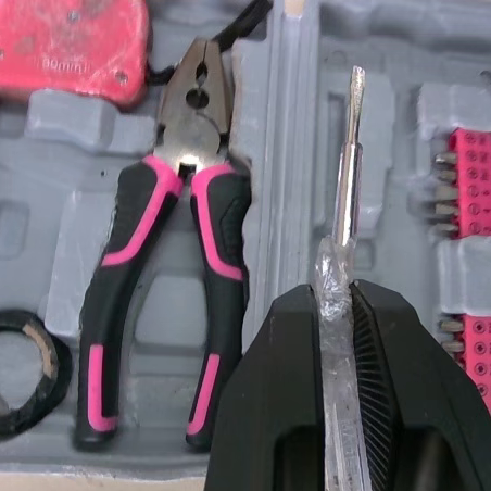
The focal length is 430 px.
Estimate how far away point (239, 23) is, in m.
0.179
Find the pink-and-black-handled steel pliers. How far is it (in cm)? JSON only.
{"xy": [189, 163], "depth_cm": 16.2}
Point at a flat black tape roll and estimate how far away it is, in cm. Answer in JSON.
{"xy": [54, 369], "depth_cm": 14.5}
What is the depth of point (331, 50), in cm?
18.7
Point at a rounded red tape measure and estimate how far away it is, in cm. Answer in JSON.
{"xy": [68, 49], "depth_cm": 16.4}
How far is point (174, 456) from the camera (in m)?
0.145
